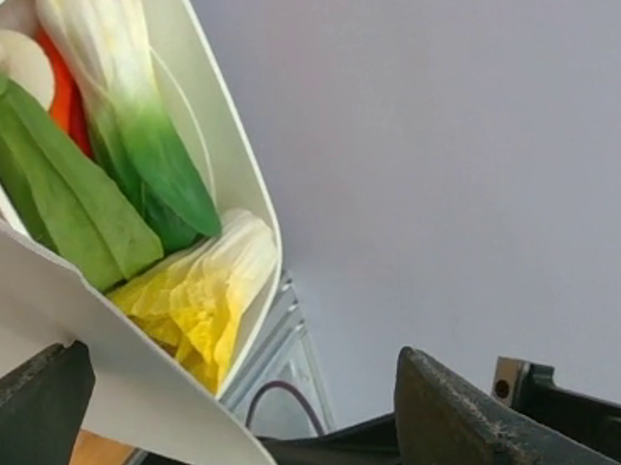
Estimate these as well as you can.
What is the distance between the camera and the point at column 256, row 263?
[A] 65.0 centimetres
[B] 106.1 centimetres
[A] 65.0 centimetres
how far is it the point at column 452, row 385 to the point at column 82, row 393
[A] 7.4 centimetres
[B] 10.9 centimetres
[A] 7.4 centimetres
What distance is the point at column 335, row 44 from the camera at?
[A] 36.1 centimetres
[B] 74.6 centimetres
[B] 74.6 centimetres
Which of the point at column 82, row 393 and the point at column 452, row 385 is at the front, depth-wise?
[A] the point at column 82, row 393
[B] the point at column 452, row 385
[B] the point at column 452, row 385
What's the range from the camera to the point at column 571, row 184?
[A] 46.6 centimetres
[B] 29.8 centimetres
[C] 72.7 centimetres
[D] 19.1 centimetres
[C] 72.7 centimetres
Please report the distance between the lens and the point at column 422, row 420.
[A] 5.8 centimetres
[B] 12.6 centimetres
[B] 12.6 centimetres
dist the point at column 335, row 44 to the point at column 256, row 263?
[A] 24.8 centimetres
[B] 12.8 centimetres
[A] 24.8 centimetres
